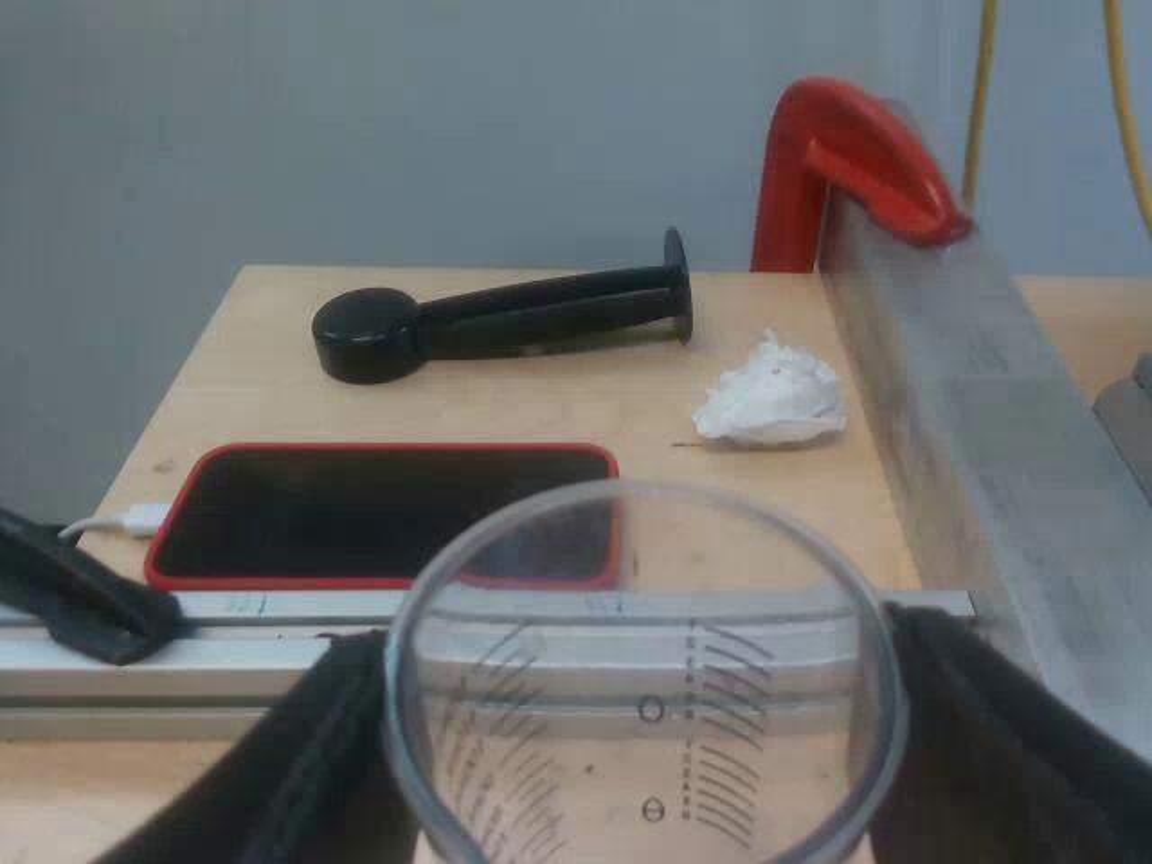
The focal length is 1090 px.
Query: The grey bar or the red clamp: which one is nearer the camera? Return JSON.
Result: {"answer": "grey bar"}
Query: Quick one: depth of the aluminium rail in millimeters? Return JSON.
Result: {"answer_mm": 298}
Query: 30 millimeters wide hole, the crumpled white tissue pass or not
Return JSON.
Result: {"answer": false}
